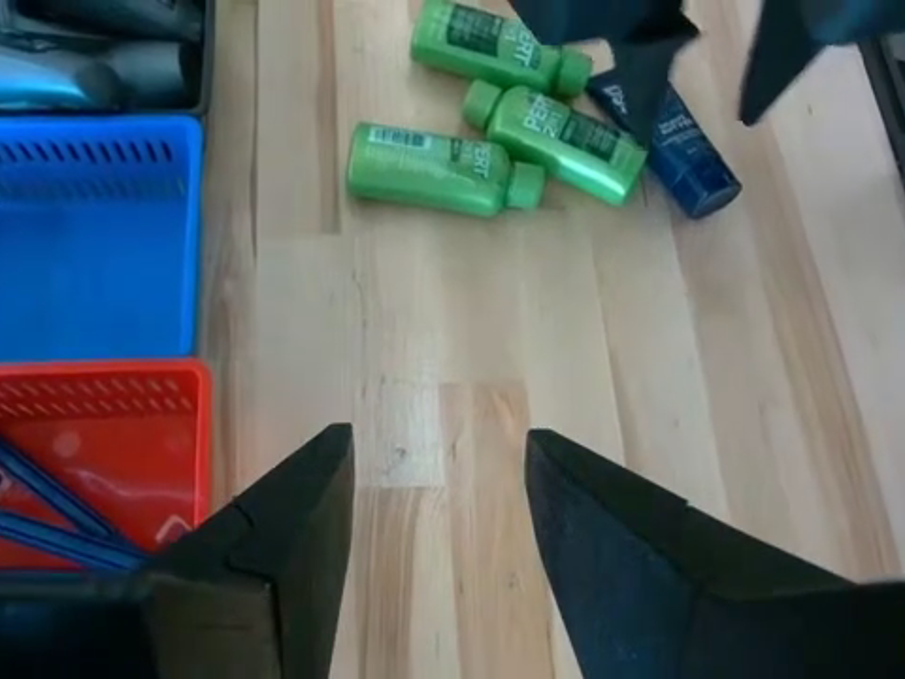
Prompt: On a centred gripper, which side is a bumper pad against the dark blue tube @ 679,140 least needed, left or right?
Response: left

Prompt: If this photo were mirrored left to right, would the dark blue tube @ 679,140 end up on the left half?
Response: yes

